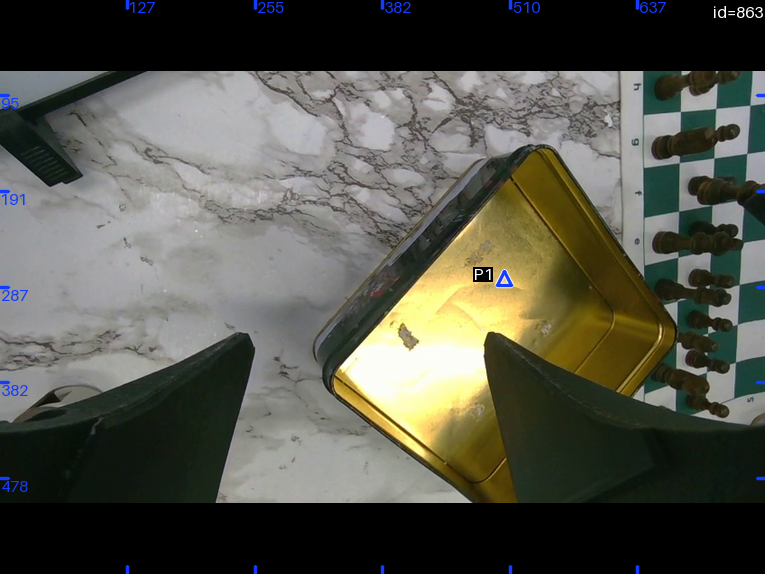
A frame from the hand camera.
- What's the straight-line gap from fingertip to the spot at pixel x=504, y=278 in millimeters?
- 148 millimetres
